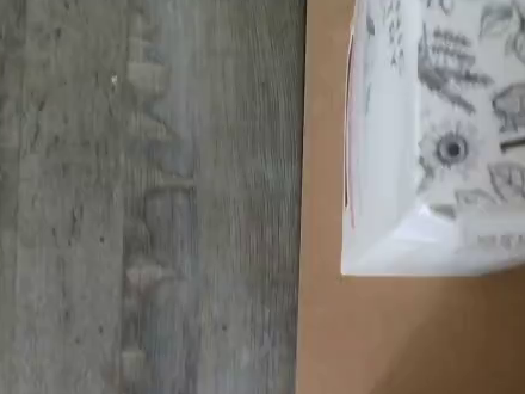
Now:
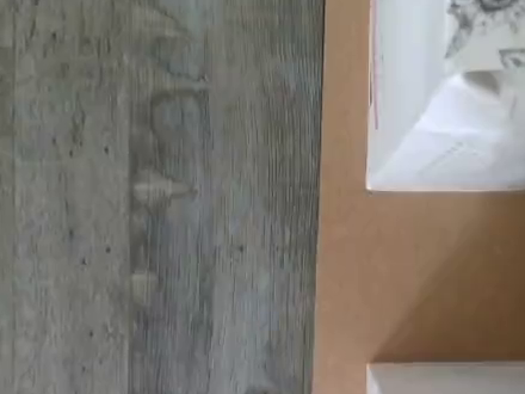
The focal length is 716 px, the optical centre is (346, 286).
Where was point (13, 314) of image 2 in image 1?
[10, 391]
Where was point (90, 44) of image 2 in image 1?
[89, 146]
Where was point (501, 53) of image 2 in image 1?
[456, 192]
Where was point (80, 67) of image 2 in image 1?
[80, 166]
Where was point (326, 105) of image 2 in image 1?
[305, 203]
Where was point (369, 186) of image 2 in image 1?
[343, 272]
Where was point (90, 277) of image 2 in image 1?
[83, 355]
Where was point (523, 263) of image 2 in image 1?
[477, 338]
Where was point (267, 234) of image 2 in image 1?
[248, 314]
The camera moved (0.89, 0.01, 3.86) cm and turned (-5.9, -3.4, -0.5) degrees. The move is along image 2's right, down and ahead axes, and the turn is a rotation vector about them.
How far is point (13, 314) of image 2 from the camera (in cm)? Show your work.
Match in image 1: (10, 391)
Lens distortion: small
With the camera's turn undone = (10, 391) rotated by (5.9, 3.4, 0.5) degrees = (63, 312)
Parallax in x = 63 - 13 = 50 px
Pixels from centre = 63 - 346 = -283 px
Depth = (focal length * move right - pixels from centre * move ahead) / parallax = (716 * 0.89 - (-283) * 3.86) / 50 = (637.24 - (-1092.38)) / 50 = 1729.62 / 50 = 34.6 cm
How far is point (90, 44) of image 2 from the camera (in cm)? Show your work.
Match in image 1: (89, 146)
Lens distortion: small
With the camera's turn undone = (89, 146) rotated by (5.9, 3.4, 0.5) degrees = (132, 69)
Parallax in x = 132 - 90 = 42 px
Pixels from centre = 132 - 346 = -214 px
Depth = (focal length * move right - pixels from centre * move ahead) / parallax = (716 * 0.89 - (-214) * 3.86) / 42 = (637.24 - (-826.04)) / 42 = 1463.28 / 42 = 34.8 cm
